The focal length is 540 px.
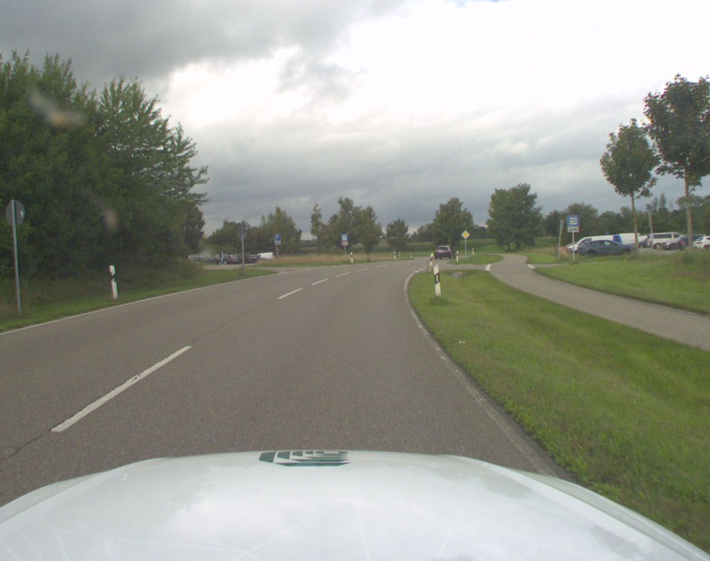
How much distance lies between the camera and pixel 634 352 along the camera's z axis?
27.3ft

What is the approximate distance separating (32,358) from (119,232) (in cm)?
1405

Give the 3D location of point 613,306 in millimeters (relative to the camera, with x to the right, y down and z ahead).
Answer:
(6282, 605, 14369)

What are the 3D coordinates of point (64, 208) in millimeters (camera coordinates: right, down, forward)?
(-9962, -2393, 17255)

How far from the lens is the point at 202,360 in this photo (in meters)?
7.30

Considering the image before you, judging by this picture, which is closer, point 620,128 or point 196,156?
point 196,156

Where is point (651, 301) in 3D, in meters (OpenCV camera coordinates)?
(7.90, 0.52, 15.81)

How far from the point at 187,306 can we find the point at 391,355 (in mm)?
7645

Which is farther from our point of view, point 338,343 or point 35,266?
point 35,266

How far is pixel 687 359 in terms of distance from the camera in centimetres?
769

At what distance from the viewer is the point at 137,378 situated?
239 inches

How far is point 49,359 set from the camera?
701 cm

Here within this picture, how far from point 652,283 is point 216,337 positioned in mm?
15585

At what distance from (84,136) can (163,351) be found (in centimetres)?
1456

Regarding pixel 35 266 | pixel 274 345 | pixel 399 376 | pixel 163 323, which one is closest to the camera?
pixel 399 376

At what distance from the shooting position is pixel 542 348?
869cm

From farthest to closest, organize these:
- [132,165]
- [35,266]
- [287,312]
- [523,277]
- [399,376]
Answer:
[523,277] → [132,165] → [35,266] → [287,312] → [399,376]

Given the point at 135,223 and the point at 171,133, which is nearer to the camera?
the point at 135,223

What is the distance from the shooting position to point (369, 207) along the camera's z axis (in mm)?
78003

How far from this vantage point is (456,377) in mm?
6692

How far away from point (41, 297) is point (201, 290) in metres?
5.17

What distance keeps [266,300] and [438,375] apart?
31.4 ft

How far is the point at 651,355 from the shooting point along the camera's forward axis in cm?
809
